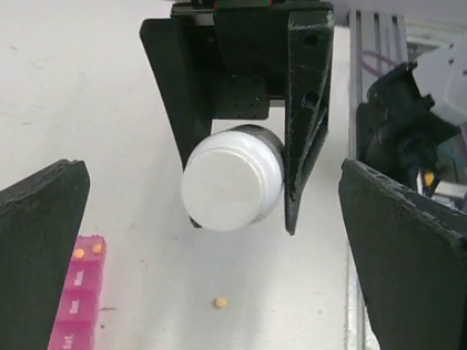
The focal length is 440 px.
Input: How far is the white bottle at (233, 178) in front of your fingers, counting only the direction they point? Tell me briefly.
Output: Roughly 2.4 centimeters ahead of the tips.
Input: How far am I from the pink organiser at (70, 348), measured at the fingertips? Answer in a sentence.
Output: The gap is 32.7 centimeters.
Input: For the white bottle at (233, 178), what's the left/right correction for the gripper? Tell me briefly.
Output: Around 1.0 centimeters to the right.
